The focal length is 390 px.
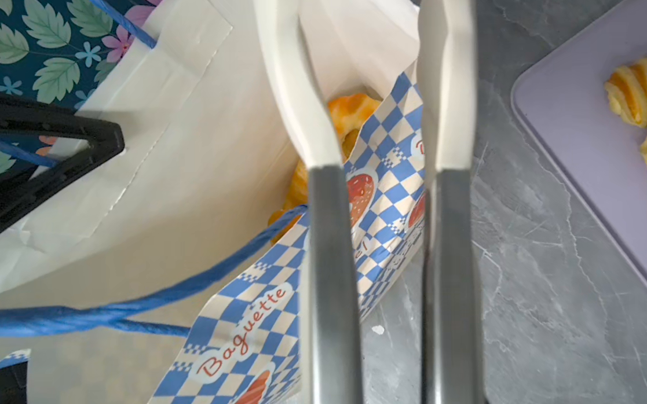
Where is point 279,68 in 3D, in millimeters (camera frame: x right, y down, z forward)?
(-8, -26, 82)

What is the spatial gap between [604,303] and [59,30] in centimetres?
74.3

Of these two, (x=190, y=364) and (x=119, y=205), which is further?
(x=119, y=205)

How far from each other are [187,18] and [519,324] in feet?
1.229

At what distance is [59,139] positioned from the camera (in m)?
0.229

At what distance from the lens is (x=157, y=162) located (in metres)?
0.273

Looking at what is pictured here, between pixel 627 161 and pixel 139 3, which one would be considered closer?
pixel 627 161

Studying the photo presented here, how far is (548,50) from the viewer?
0.405m

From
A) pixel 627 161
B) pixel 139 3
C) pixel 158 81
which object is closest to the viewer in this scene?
pixel 158 81

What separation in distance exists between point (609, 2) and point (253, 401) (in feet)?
1.676

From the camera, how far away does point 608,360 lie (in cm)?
33.7

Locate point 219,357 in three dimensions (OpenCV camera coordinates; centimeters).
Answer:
(-4.7, 7.0, 20.4)

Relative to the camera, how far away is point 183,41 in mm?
238

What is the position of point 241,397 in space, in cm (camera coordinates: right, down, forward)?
(-4.1, 9.8, 22.6)

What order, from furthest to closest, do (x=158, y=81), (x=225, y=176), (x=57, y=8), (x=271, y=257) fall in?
(x=57, y=8) → (x=225, y=176) → (x=158, y=81) → (x=271, y=257)

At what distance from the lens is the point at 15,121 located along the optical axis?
0.676 feet

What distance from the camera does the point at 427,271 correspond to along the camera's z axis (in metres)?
0.069

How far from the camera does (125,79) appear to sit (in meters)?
0.229

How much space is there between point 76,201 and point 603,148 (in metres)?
0.450

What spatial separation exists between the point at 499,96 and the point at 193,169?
1.076ft

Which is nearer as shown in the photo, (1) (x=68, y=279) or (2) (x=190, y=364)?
(2) (x=190, y=364)

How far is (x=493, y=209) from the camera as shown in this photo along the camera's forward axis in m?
0.399

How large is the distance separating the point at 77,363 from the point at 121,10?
21.98 inches
